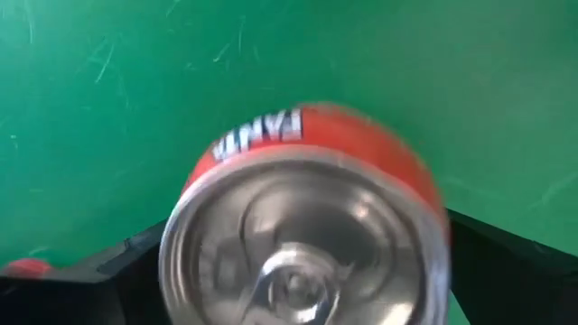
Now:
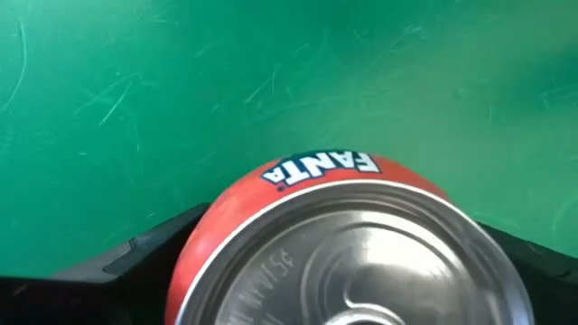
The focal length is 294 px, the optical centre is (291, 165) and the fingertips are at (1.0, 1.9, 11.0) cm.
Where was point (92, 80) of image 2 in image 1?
[85, 42]
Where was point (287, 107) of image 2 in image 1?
[254, 67]
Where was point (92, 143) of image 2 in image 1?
[92, 99]
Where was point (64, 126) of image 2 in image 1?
[70, 84]
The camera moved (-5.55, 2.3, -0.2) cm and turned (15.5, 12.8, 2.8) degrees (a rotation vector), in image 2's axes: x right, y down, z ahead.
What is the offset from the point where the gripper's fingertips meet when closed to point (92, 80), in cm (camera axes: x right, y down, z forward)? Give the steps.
Match in image 1: (85, 42)
Lens distortion: small
With the camera's turn undone = (85, 42) rotated by (-15.5, -12.8, -2.8) degrees = (-15, 125)
Shift in x = -15 - 92 = -107 px
Pixels from centre = -15 - 291 = -306 px
Depth = (focal length · move right - pixels from centre · move ahead) / shift = (294 · (-5.55) - (-306) · (-0.2)) / (-107) = (-1631.7 - 61.2) / (-107) = -1692.9 / (-107) = 15.8 cm
Right of the camera ≈ -10.9 cm
Down from the camera ≈ -4.6 cm
From the fingertips = (right, down, depth) - fingertips = (-10.9, -4.6, 15.8) - (1.0, 1.9, 11.0) = (-11.9, -6.5, 4.8) cm
Between the fingers? no
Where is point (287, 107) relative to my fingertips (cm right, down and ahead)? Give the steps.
Match in image 1: (254, 67)
Lens distortion: small
With the camera's turn undone = (254, 67) rotated by (-15.5, -12.8, -2.8) degrees = (185, 151)
Shift in x = 185 - 287 = -102 px
Pixels from centre = 185 - 291 = -106 px
Depth = (focal length · move right - pixels from centre · move ahead) / shift = (294 · (-5.55) - (-106) · (-0.2)) / (-102) = (-1631.7 - 21.2) / (-102) = -1652.9 / (-102) = 16.2 cm
Right of the camera = (x - centre x) · depth / focal length = (287 - 291) · 16.2 / 294 = -0.2 cm
Down from the camera = (y - centre y) · depth / focal length = (107 - 165) · 16.2 / 294 = -3.2 cm
From the fingertips = (right, down, depth) - fingertips = (-0.2, -3.2, 16.2) - (1.0, 1.9, 11.0) = (-1.2, -5.1, 5.2) cm
Between the fingers? no
